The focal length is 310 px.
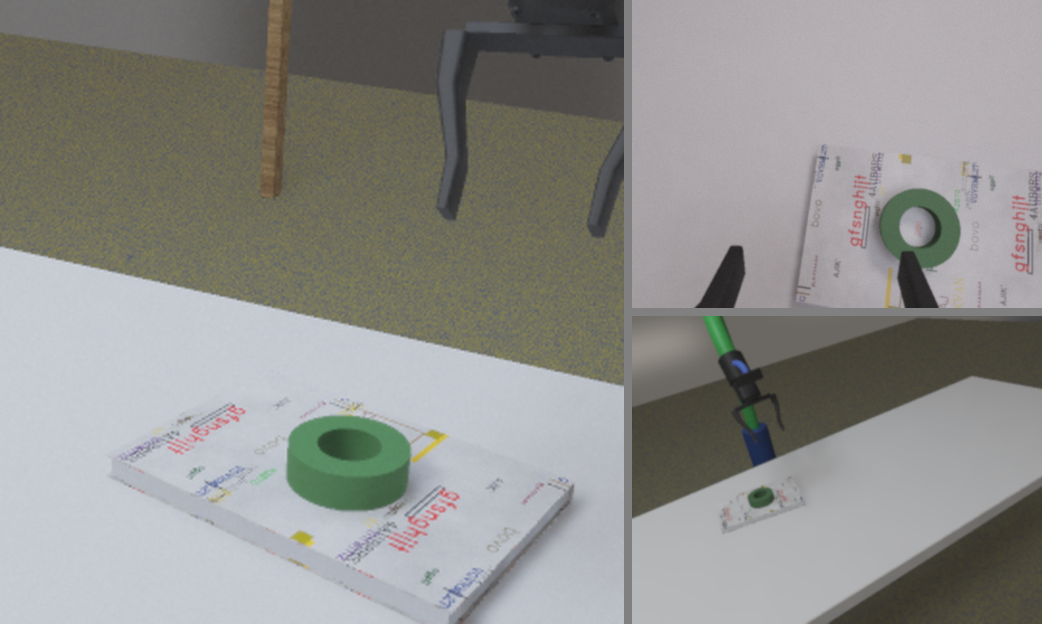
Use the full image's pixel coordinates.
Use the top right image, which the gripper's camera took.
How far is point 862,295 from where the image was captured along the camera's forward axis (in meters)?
0.26

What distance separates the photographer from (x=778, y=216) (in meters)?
0.28

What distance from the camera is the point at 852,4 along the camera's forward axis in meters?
0.32

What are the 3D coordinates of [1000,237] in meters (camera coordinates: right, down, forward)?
(0.133, 0.067, 0.259)

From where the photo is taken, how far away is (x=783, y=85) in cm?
30.8

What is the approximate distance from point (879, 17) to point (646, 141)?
0.27m

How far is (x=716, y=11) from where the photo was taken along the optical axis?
329 mm

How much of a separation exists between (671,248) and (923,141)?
253 mm

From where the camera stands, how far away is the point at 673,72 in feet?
1.04

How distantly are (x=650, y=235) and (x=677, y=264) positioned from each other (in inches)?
1.48

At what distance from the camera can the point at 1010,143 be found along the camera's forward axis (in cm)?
28.6

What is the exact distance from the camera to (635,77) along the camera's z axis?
1.045 ft

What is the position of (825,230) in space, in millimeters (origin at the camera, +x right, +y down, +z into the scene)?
(-10, 65, 267)
